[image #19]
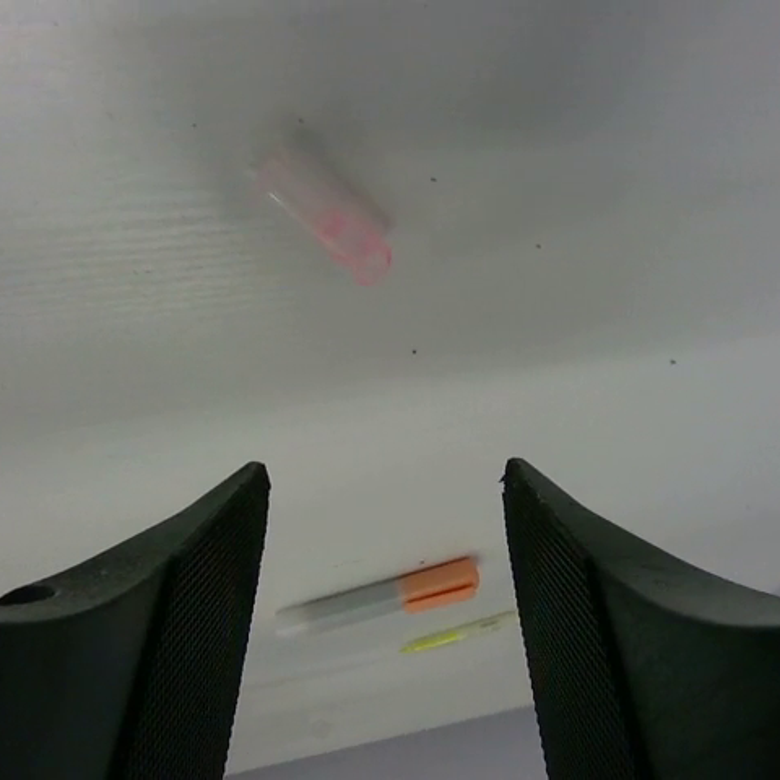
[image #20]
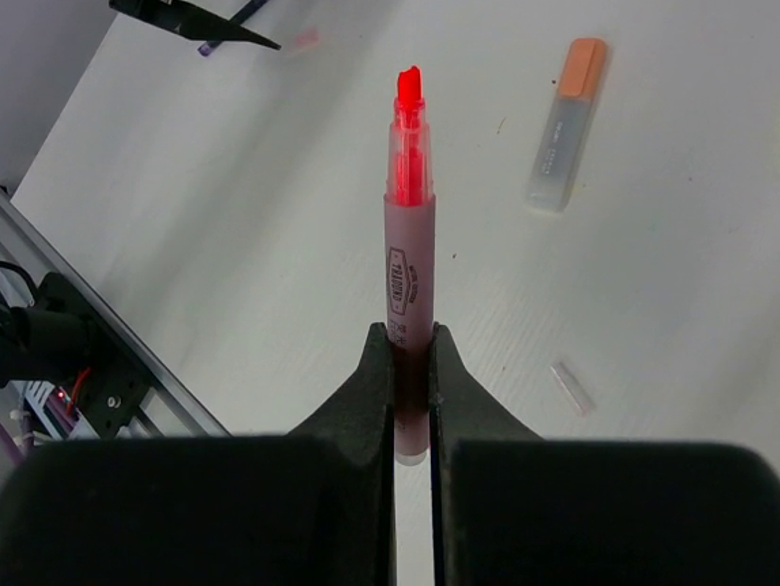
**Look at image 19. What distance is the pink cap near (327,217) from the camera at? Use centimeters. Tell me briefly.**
Roughly 15 cm.

